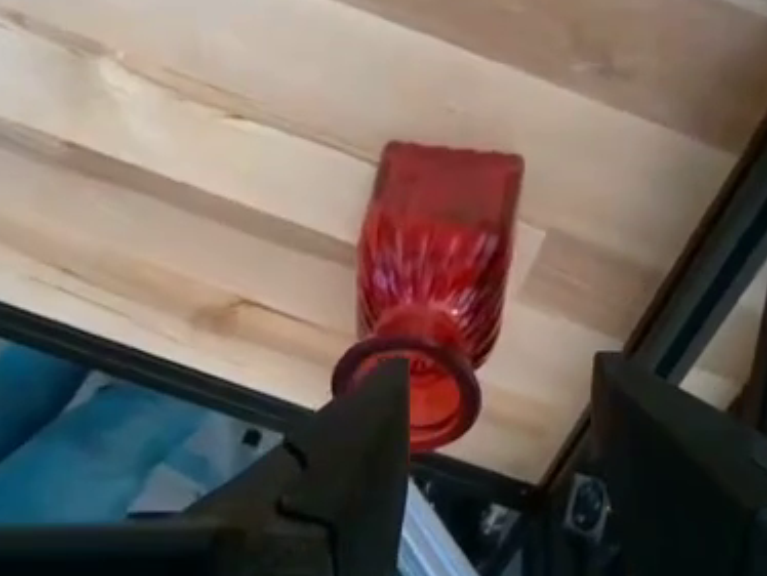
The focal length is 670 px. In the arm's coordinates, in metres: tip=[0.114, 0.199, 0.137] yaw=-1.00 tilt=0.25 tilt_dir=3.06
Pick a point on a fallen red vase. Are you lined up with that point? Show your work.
Fallen red vase: at (435, 283)
Where the gripper would land: (538, 99)
Error right in the picture: about -0.024 m
Error up in the picture: about -0.030 m
Picture right, in the arm's axes = (cos(yaw), sin(yaw)) = (cos(-1.00), sin(-1.00)) = (0.540, -0.841)
Picture up, in the arm's axes = (-sin(yaw), cos(yaw)) = (0.841, 0.540)
Move = error right * picture right + error up * picture up = -0.024 * (0.540, -0.841) + (-0.030) * (0.841, 0.540) = (-0.038, 0.004) m
Target = tip + move = (0.114, 0.199) + (-0.038, 0.004) = (0.076, 0.203) m
Distance to move = sqrt((-0.038)^2 + 0.004^2) = 0.038 m
Lined up (within 0.02 m)? 0.038 >= 0.02, so no
